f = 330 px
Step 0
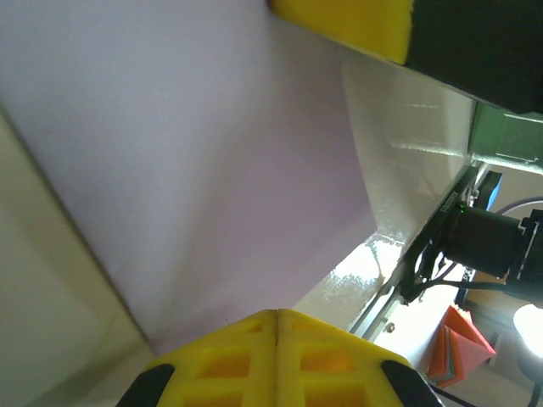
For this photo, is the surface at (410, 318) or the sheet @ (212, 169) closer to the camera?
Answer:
sheet @ (212, 169)
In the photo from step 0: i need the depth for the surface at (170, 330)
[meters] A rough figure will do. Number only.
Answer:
0.10
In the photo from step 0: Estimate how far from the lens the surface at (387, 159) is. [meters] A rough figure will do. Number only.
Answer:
0.19
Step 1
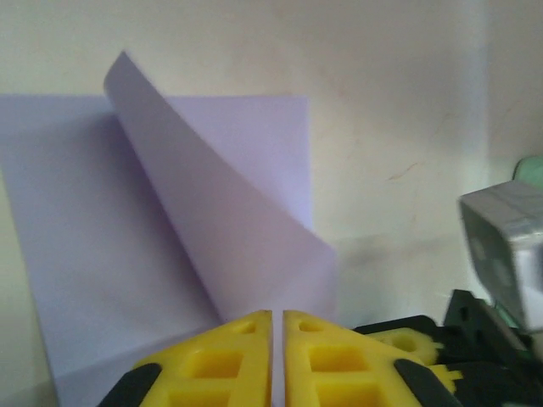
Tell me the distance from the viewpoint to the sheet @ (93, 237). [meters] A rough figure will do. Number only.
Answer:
0.09
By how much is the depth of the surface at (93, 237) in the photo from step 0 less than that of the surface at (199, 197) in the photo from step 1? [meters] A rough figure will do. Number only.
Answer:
0.03
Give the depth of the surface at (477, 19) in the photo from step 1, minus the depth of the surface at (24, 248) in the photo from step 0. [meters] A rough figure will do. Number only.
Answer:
0.18
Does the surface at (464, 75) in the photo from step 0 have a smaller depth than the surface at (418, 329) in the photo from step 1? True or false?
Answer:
True.
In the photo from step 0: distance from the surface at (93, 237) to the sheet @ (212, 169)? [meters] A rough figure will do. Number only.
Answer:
0.03
